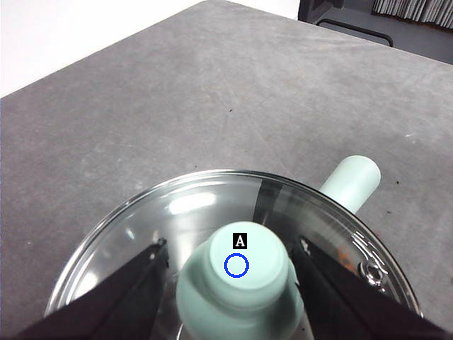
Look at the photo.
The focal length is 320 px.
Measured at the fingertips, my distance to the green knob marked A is 1.9 centimeters.
